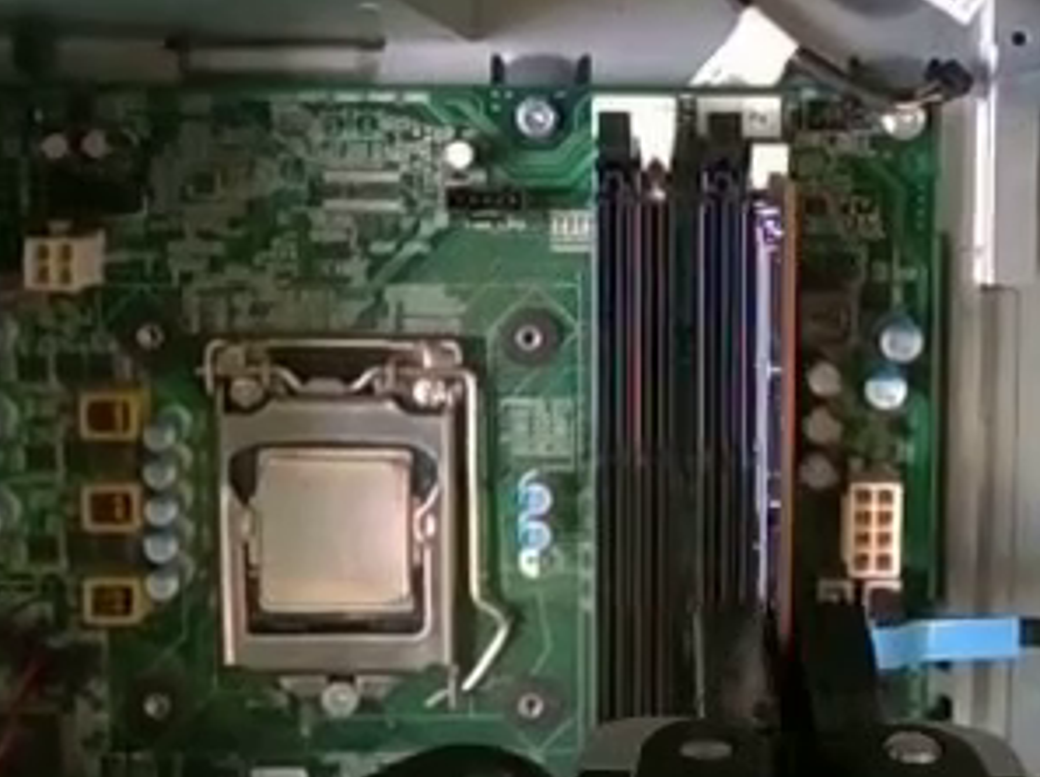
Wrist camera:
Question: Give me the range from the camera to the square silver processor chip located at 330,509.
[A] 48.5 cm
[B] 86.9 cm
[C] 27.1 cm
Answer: [C] 27.1 cm

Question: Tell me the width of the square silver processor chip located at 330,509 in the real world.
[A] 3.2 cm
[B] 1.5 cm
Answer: [A] 3.2 cm

